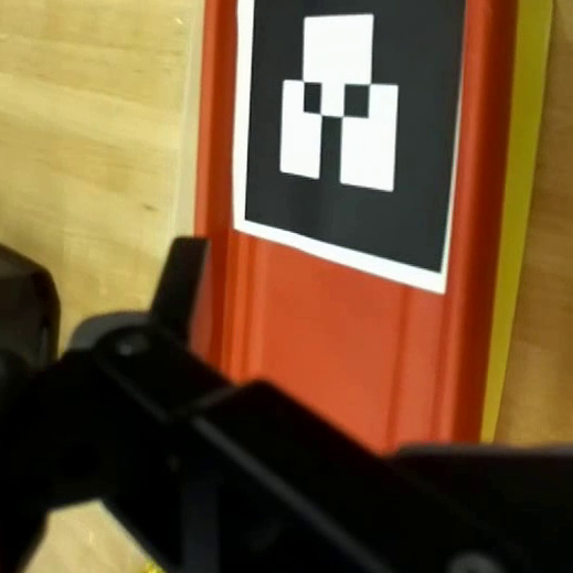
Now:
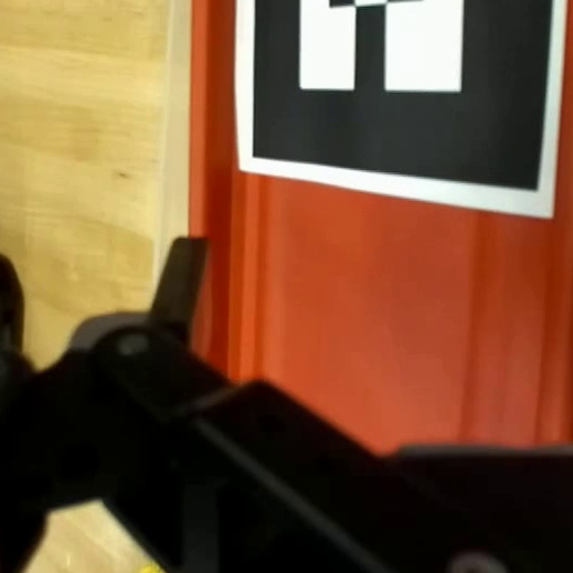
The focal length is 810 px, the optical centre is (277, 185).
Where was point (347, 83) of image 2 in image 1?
[313, 173]
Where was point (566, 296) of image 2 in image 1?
[451, 354]
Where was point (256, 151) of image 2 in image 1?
[247, 216]
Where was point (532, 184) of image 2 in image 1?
[437, 268]
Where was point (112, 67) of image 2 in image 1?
[142, 114]
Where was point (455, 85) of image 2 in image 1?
[389, 186]
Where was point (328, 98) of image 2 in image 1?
[300, 182]
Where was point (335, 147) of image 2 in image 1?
[304, 220]
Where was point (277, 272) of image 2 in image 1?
[259, 312]
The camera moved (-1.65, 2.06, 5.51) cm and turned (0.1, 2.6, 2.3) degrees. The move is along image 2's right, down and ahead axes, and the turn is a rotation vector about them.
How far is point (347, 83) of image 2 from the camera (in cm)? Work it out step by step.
In image 1: (313, 173)
Lens distortion: small
Without the rotation = (313, 173) rotated by (-0.1, -2.6, -2.3) degrees = (276, 174)
Disparity in y = 174 − 83 = 91 px
Pixels from centre = 174 − 185 = -11 px
Depth = (focal length × move down − pixels from centre × move ahead) / disparity = (810 × 2.06 − (-11) × 5.51) / 91 = (1668.6 − (-60.61)) / 91 = 1729.21 / 91 = 19.0 cm
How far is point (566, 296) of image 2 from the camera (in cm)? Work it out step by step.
In image 1: (451, 354)
Lens distortion: small
Without the rotation = (451, 354) rotated by (-0.1, -2.6, -2.3) degrees = (420, 348)
Disparity in x = 420 − 566 = -146 px
Pixels from centre = 420 − 277 = 143 px
Depth = (focal length × move right − pixels from centre × move ahead) / disparity = (810 × (-1.65) − 143 × 5.51) / (-146) = (-1336.5 − 787.93) / (-146) = -2124.43 / (-146) = 14.6 cm
